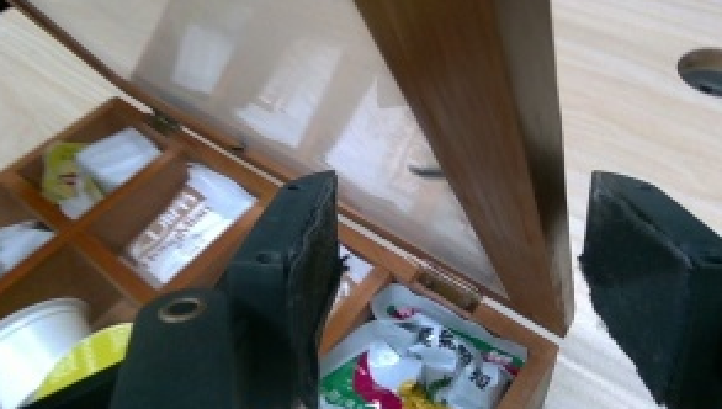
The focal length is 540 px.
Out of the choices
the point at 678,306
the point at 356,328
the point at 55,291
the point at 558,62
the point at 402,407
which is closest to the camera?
the point at 678,306

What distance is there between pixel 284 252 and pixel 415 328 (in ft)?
0.409

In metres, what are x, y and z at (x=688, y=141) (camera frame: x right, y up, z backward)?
(0.182, 0.035, -0.278)

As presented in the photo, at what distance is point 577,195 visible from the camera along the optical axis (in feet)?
0.881

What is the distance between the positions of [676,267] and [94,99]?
1.325 ft

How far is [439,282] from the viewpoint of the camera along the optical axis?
192 mm

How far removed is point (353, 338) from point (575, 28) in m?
0.282

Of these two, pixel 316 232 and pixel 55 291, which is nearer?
pixel 316 232

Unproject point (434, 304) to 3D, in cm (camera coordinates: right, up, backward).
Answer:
(2.7, -3.5, -19.0)

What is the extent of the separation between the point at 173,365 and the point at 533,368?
0.137 m

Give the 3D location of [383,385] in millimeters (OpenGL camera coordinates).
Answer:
(8, -59, -177)

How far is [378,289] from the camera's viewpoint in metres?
0.196

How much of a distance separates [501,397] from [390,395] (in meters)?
0.037

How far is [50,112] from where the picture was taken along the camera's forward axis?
0.390m

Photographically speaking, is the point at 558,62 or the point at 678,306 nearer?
the point at 678,306

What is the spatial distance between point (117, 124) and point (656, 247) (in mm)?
286

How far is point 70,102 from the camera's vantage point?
394 millimetres

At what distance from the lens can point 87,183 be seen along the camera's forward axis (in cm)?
26.9

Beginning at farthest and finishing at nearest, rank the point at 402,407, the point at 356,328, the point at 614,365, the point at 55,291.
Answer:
the point at 55,291 > the point at 614,365 > the point at 356,328 > the point at 402,407

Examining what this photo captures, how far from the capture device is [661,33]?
33.8 cm

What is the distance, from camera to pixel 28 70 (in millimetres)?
431

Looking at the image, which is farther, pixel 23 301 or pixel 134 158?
pixel 134 158

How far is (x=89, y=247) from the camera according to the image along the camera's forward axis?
0.767ft
